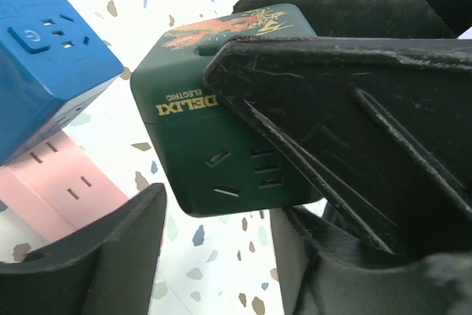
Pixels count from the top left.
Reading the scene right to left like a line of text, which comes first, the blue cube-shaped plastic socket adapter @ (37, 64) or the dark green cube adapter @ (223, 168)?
the dark green cube adapter
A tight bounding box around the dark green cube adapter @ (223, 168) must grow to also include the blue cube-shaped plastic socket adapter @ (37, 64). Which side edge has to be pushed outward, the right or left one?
left
